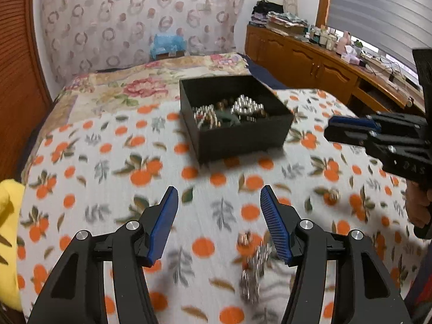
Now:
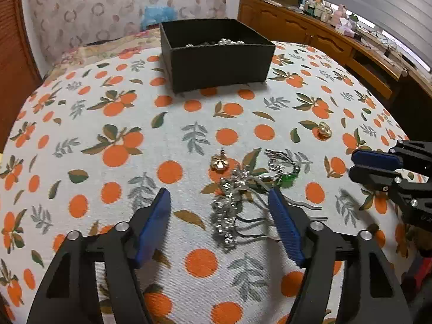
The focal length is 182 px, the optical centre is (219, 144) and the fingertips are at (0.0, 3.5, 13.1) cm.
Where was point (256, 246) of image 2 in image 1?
[274, 302]
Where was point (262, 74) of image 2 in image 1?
[280, 141]
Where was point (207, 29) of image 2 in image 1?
[225, 86]
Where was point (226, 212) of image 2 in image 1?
[250, 277]
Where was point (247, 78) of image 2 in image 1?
[266, 145]
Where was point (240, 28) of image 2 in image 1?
[257, 86]
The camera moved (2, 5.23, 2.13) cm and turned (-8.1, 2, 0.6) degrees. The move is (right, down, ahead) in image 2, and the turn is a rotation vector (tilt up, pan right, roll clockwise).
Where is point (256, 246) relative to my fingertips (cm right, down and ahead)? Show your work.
In image 1: (274, 302)
Lens distortion: too large to triangulate
Depth by eye ≈ 11.1 cm
Right of the camera ≈ 2.5 cm
Down from the camera ≈ 7.1 cm
Offset = (right, down, depth) − fingertips = (2.5, 7.1, 11.1) − (0.0, 3.5, 13.1) = (2.5, 3.6, -2.0) cm
Between the fingers? no
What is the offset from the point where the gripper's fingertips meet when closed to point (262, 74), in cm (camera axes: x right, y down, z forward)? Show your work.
In image 1: (280, 141)
Lens distortion: too large to triangulate
Depth by eye ≈ 22.2 cm
Right of the camera ≈ 5.6 cm
Down from the camera ≈ -9.2 cm
Offset = (right, down, depth) − fingertips = (5.6, -9.2, 22.2) − (0.0, 3.5, 13.1) = (5.6, -12.7, 9.1) cm
Between the fingers? no
